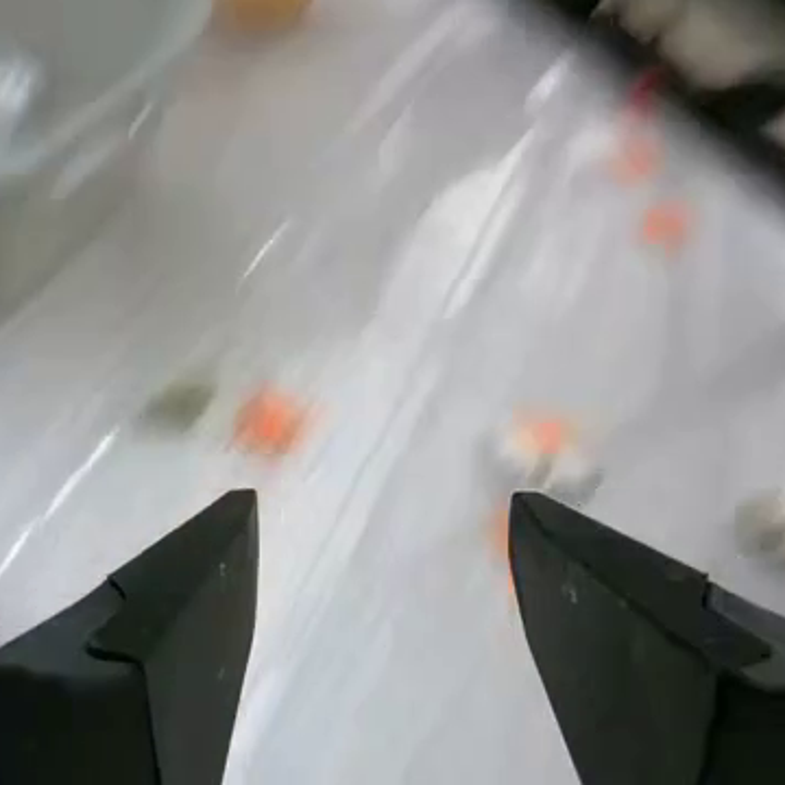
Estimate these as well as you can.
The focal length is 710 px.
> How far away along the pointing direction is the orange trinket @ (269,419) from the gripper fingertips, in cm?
15 centimeters
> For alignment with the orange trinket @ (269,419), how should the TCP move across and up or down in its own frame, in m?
left by 0.03 meters / down by 0.04 meters
